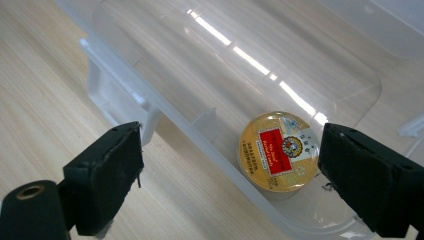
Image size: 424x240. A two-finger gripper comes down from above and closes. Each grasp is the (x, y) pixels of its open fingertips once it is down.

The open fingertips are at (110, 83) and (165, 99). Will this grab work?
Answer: No

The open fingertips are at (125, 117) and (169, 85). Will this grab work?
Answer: Yes

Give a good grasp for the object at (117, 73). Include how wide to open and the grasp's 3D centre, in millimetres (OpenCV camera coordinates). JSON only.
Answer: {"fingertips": [[110, 104], [164, 77]], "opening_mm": 44, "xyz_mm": [-53, -21, 157]}

